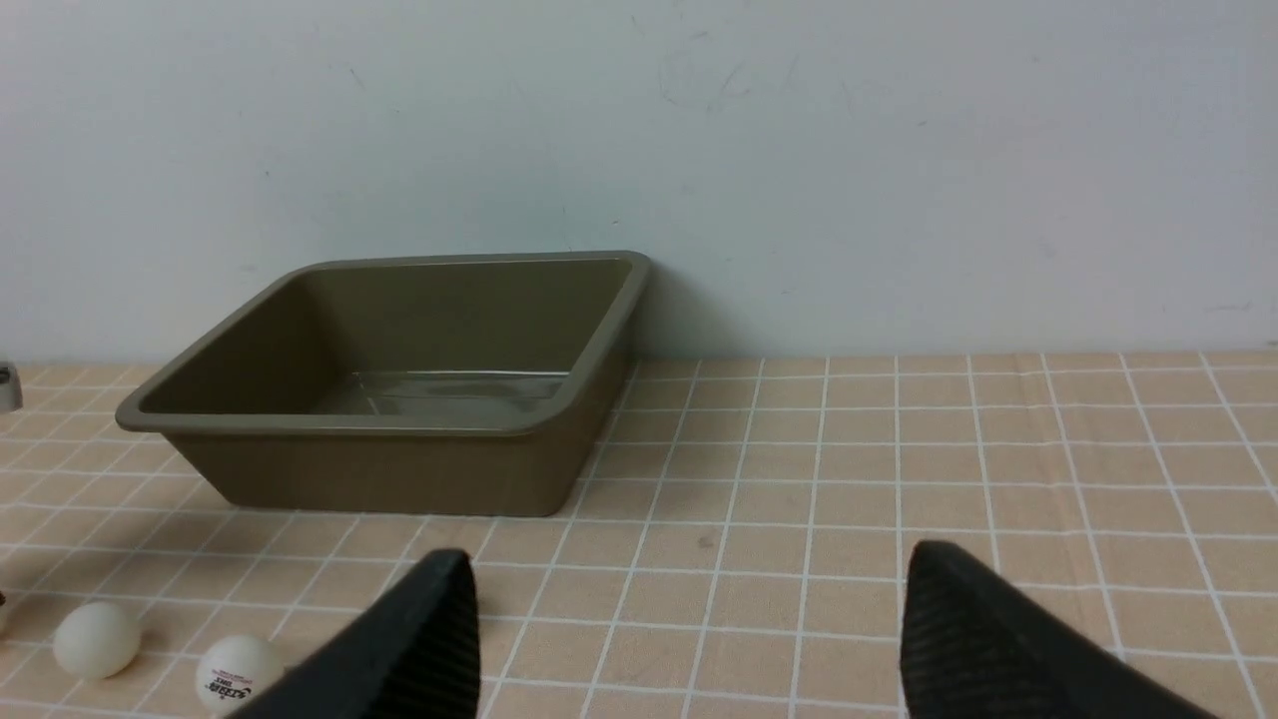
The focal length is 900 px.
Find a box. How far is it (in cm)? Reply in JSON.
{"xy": [379, 473], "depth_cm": 55.2}
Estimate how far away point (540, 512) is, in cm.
55.5
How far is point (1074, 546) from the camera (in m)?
0.472
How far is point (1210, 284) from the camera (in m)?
0.587
